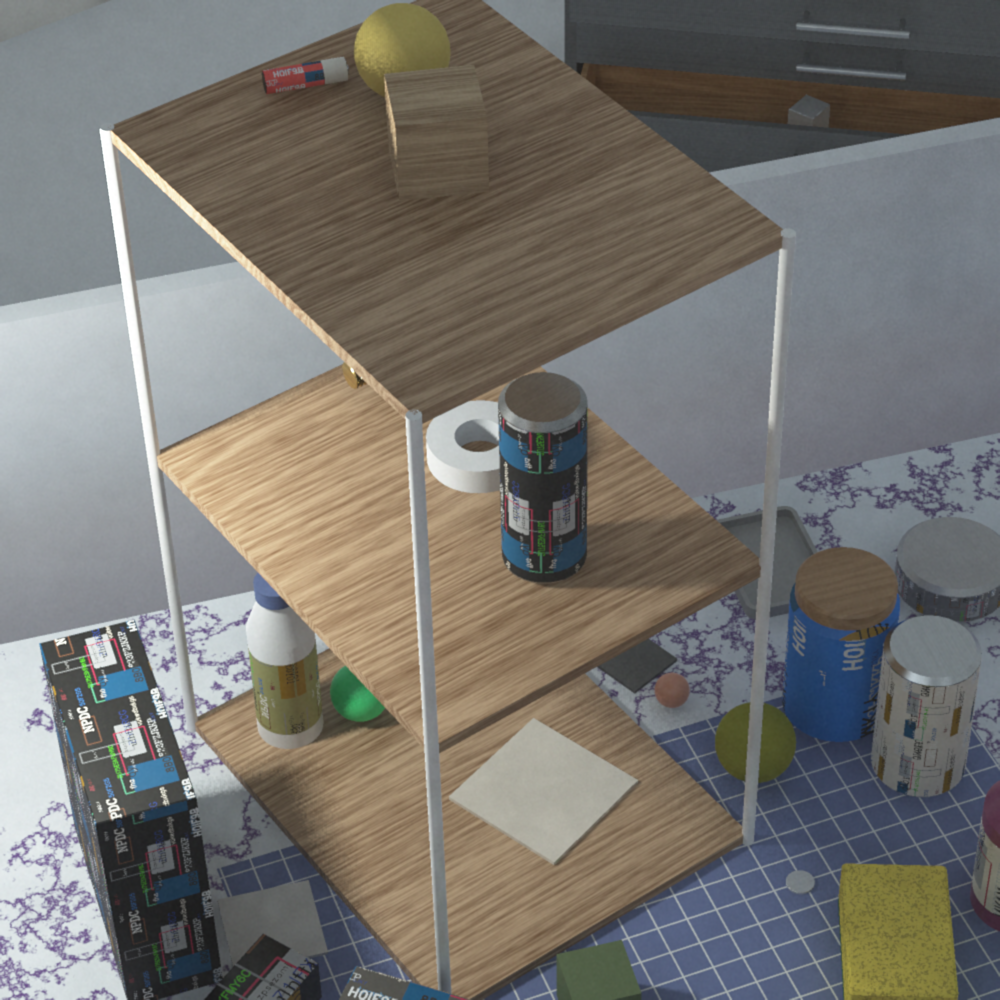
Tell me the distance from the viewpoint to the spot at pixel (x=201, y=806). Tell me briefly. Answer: Depth: 6.3 ft.
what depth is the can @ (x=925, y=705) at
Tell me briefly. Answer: Roughly 6.1 ft from the viewpoint.
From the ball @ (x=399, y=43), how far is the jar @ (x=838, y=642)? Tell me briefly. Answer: That's roughly 1.8 ft.
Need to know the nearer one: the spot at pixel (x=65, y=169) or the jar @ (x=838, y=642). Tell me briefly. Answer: The jar @ (x=838, y=642) is closest.
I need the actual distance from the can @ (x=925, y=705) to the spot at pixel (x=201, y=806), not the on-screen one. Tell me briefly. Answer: My estimate is 1.7 ft.
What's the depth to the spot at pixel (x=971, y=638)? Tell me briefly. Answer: 6.1 ft.
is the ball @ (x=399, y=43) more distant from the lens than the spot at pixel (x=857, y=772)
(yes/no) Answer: no
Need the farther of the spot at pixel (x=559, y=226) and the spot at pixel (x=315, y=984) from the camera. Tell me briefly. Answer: My answer is the spot at pixel (x=315, y=984).
